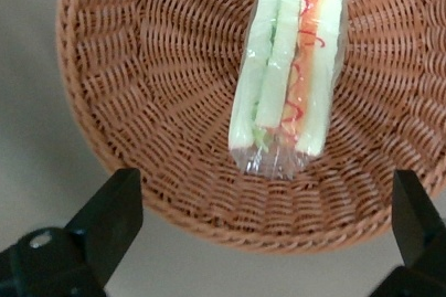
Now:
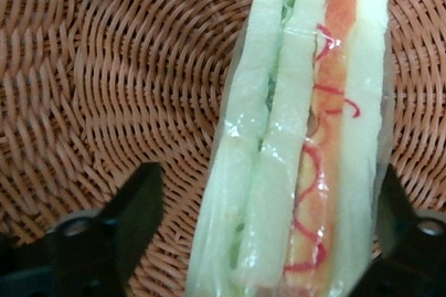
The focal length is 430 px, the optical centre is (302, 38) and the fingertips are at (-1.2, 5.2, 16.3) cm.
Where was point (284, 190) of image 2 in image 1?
[280, 82]
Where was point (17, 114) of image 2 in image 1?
[106, 62]
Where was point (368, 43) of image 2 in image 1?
[330, 6]
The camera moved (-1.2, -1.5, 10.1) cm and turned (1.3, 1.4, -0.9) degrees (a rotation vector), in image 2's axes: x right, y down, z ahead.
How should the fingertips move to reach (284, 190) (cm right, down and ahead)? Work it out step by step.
In image 1: (280, 82)
Lens distortion: small
With the camera's turn undone = (280, 82) rotated by (-1.3, -1.4, 0.9) degrees = (269, 92)
Shift in y = 92 - 190 = -98 px
Pixels from centre = 92 - 38 = 54 px
Depth = (focal length * move down - pixels from centre * move ahead) / shift = (430 * (-1.5) - 54 * 10.1) / (-98) = (-645 - 545.4) / (-98) = -1190.4 / (-98) = 12.1 cm
Right of the camera = (x - centre x) * depth / focal length = (284 - 302) * 12.1 / 430 = -0.5 cm
Down from the camera = (y - centre y) * depth / focal length = (190 - 38) * 12.1 / 430 = 4.3 cm
Offset = (right, down, depth) - fingertips = (-0.5, 4.3, 12.1) - (-1.2, 5.2, 16.3) = (0.7, -0.9, -4.2) cm
Between the fingers? maybe
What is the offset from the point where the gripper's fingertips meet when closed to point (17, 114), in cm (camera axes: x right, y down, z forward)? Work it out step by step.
In image 1: (106, 62)
Lens distortion: small
With the camera's turn undone = (106, 62) rotated by (-1.3, -1.4, 0.9) degrees = (92, 69)
Shift in x = 92 - 17 = 75 px
Pixels from centre = 92 - 302 = -210 px
Depth = (focal length * move right - pixels from centre * move ahead) / shift = (430 * (-1.2) - (-210) * 10.1) / 75 = (-516 - (-2121)) / 75 = 1605 / 75 = 21.4 cm
Right of the camera ≈ -14.4 cm
Down from the camera ≈ 3.8 cm
Offset = (right, down, depth) - fingertips = (-14.4, 3.8, 21.4) - (-1.2, 5.2, 16.3) = (-13.2, -1.4, 5.1) cm
Between the fingers? no
